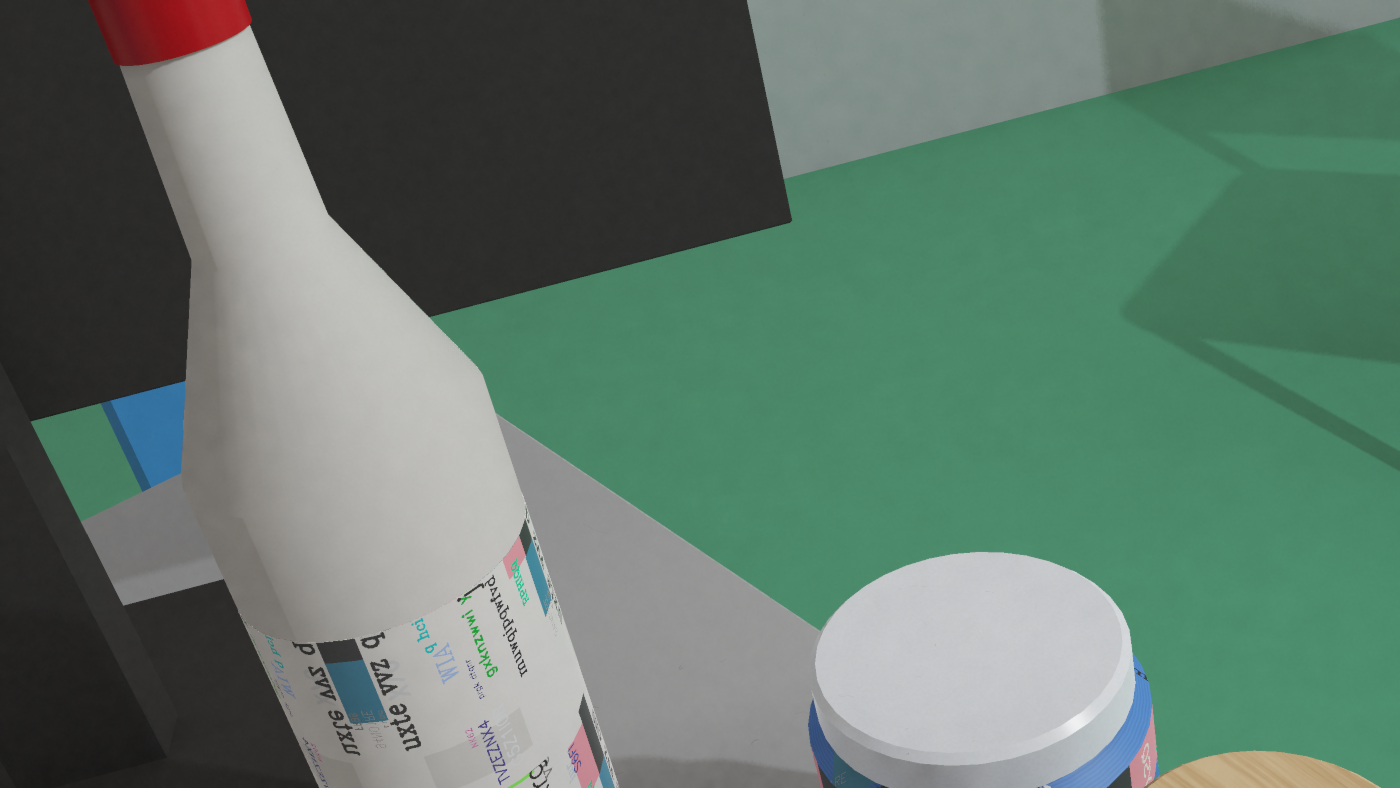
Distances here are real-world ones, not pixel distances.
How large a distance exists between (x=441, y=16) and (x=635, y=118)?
7.0 cm

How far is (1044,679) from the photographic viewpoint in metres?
0.367

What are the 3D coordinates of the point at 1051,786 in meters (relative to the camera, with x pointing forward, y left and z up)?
(0.359, -0.082, -0.091)

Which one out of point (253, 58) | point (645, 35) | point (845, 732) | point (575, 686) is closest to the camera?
point (253, 58)

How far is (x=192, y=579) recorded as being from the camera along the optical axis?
27.22 inches

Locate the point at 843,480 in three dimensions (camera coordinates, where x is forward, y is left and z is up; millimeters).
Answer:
(2029, -189, -114)

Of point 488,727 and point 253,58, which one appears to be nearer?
point 253,58

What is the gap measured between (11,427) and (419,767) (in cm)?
22.0

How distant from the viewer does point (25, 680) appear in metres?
0.543

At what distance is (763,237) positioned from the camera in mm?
2761

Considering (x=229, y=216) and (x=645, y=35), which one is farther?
(x=645, y=35)

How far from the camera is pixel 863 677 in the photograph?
0.382 metres

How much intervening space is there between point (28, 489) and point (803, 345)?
6.261ft

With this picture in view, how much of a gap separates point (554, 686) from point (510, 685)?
1.8cm

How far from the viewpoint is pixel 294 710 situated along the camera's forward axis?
0.383 m

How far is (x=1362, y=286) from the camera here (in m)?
2.166

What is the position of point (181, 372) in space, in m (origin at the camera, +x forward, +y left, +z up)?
(0.526, 0.177, 0.007)

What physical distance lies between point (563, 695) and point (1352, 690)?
51.88 inches

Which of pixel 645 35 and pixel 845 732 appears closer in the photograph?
pixel 845 732

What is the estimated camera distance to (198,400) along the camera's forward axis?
1.148 feet

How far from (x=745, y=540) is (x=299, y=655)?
1.606 meters

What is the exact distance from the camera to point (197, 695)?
23.48 inches

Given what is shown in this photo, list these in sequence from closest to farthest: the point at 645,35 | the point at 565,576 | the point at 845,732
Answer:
1. the point at 845,732
2. the point at 645,35
3. the point at 565,576
